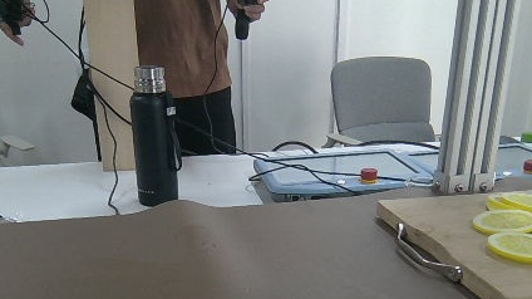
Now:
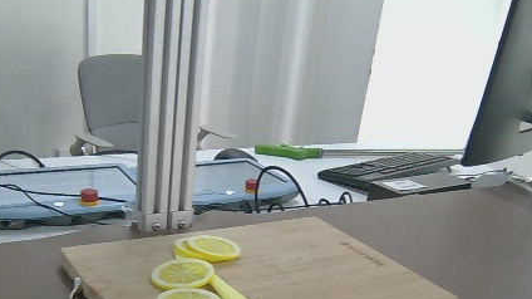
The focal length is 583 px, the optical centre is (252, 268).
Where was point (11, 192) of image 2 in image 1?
[299, 172]
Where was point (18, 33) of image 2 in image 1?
[275, 46]
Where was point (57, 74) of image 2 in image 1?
[307, 82]
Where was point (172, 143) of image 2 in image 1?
[484, 104]
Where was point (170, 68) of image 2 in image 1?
[490, 29]
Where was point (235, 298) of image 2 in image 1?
out of view
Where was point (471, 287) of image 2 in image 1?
out of view
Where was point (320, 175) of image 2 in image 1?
out of view
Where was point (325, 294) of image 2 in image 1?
out of view
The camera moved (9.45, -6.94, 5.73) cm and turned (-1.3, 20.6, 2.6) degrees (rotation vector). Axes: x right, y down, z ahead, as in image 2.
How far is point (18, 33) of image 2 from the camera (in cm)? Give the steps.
Match in image 1: (275, 46)
Lens distortion: small
With the camera's turn undone = (275, 46) rotated by (1.3, -20.6, -2.6) degrees = (47, 22)
Shift in x = 47 - 18 = 29 px
Pixels from centre = 47 - 252 = -205 px
Depth = (focal length * move right - pixels from centre * move ahead) / shift = (583 * 9.45 - (-205) * 5.73) / 29 = (5509.35 - (-1174.65)) / 29 = 6684 / 29 = 230.5 cm
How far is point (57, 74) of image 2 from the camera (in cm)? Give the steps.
Match in image 1: (307, 82)
Lens distortion: small
With the camera's turn undone = (307, 82) rotated by (1.3, -20.6, -2.6) degrees = (84, 63)
Shift in x = 84 - 57 = 27 px
Pixels from centre = 84 - 252 = -168 px
Depth = (focal length * move right - pixels from centre * move ahead) / shift = (583 * 9.45 - (-168) * 5.73) / 27 = (5509.35 - (-962.64)) / 27 = 6471.99 / 27 = 239.7 cm
